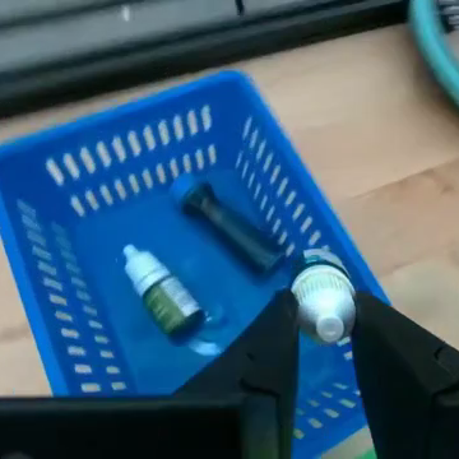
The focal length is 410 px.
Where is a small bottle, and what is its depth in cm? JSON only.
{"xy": [325, 304], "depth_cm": 9.8}
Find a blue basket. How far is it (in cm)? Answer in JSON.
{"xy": [38, 191], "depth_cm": 17.7}
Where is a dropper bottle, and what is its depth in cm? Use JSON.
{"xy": [161, 292], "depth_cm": 18.2}
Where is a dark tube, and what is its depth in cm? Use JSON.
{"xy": [231, 228], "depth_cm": 20.4}
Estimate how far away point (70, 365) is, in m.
0.14
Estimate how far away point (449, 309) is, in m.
0.22
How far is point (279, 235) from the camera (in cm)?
20.4
